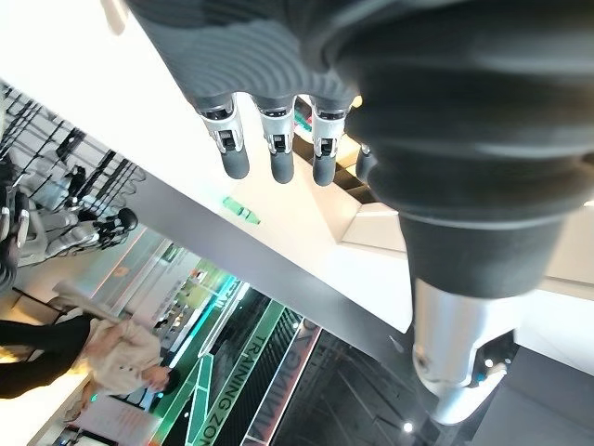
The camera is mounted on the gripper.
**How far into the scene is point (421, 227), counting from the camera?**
The camera is 7.1 centimeters from point (421, 227).

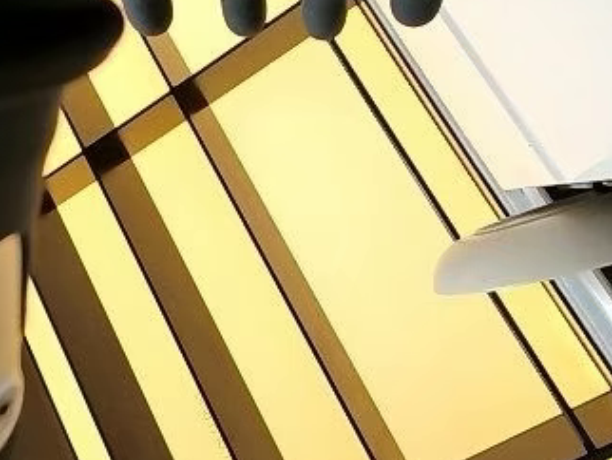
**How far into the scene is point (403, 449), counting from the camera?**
The camera is 92.5 centimeters from point (403, 449).

